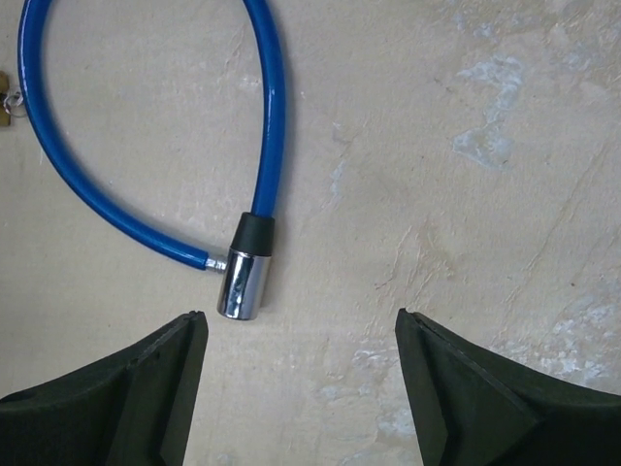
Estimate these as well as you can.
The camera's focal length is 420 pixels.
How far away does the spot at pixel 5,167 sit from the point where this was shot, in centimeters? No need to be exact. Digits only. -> 29
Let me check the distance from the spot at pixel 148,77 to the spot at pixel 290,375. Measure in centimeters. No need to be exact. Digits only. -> 21
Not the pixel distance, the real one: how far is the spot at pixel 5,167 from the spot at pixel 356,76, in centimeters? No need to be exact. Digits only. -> 25
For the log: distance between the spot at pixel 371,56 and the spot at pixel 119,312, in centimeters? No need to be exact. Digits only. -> 23
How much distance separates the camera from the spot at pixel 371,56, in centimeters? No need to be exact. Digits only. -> 24
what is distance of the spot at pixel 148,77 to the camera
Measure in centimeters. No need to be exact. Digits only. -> 27
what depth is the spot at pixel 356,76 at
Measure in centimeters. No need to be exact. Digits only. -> 24
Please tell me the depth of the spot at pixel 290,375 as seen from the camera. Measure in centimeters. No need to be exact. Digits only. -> 26
